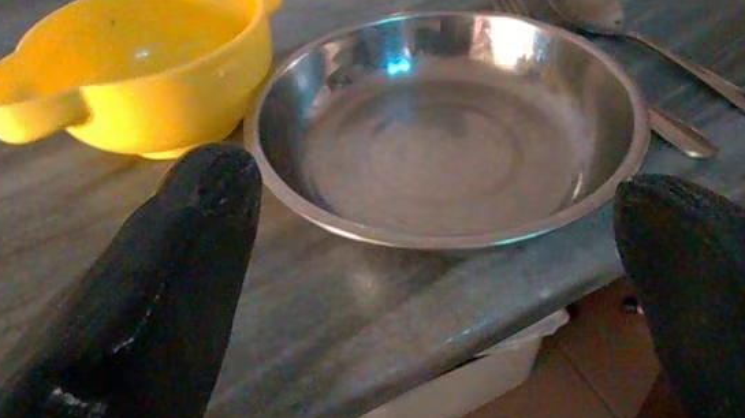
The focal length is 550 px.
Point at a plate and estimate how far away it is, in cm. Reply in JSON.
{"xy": [444, 133], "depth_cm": 25.5}
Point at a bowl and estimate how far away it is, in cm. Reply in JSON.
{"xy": [131, 56], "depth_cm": 28.2}
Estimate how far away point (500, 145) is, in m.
0.247
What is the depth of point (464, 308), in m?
0.186
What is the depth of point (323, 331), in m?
0.180
